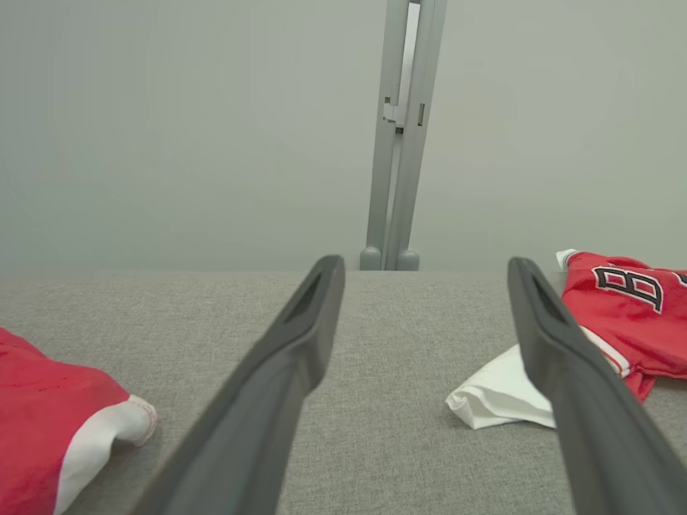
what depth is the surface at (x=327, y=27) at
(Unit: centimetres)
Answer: 57.2 cm
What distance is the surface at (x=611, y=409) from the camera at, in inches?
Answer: 2.3 in
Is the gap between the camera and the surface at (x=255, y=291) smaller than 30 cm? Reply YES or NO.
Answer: NO
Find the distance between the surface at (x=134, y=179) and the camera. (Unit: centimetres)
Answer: 65.8 cm
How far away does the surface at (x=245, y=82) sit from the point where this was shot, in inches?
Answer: 23.7 in
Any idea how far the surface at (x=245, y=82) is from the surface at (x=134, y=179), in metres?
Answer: 0.223 m
